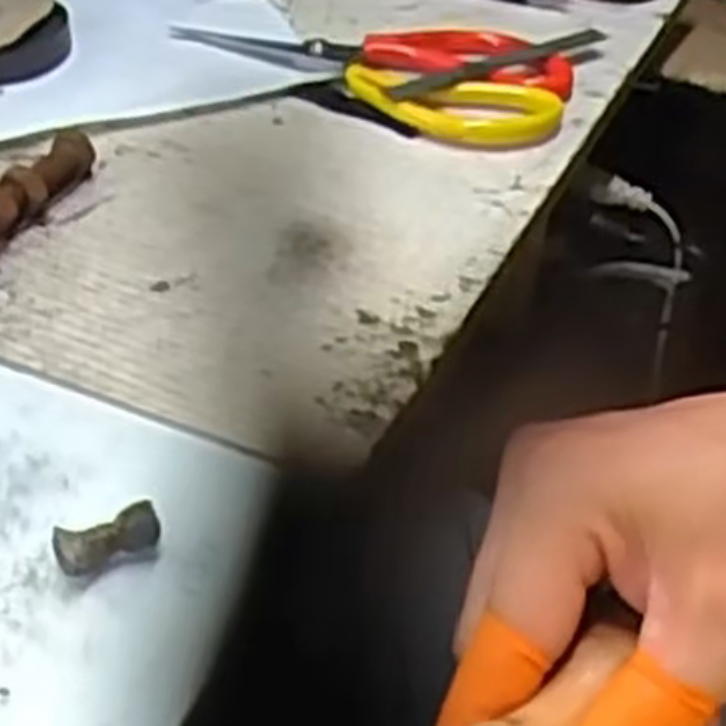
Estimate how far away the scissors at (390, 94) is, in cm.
63.9
